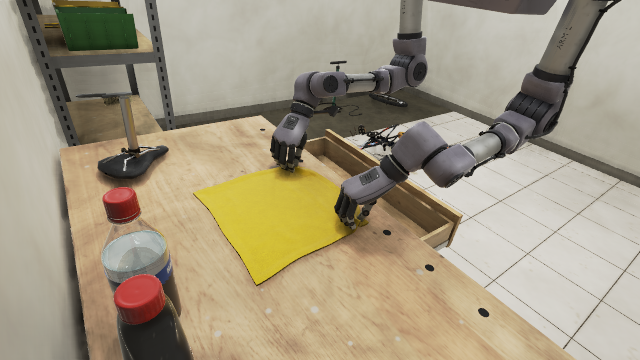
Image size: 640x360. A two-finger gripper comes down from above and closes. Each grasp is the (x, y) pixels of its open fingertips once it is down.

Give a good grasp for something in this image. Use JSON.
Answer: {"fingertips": [[96, 223], [150, 209]]}

